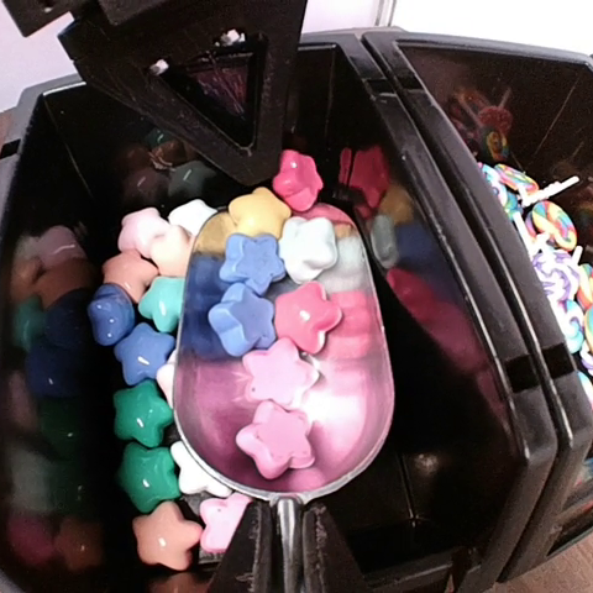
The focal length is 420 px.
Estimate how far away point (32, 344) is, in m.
0.095
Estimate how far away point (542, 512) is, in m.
0.071
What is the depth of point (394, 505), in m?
0.135
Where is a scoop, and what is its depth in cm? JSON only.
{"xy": [347, 407], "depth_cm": 10.9}
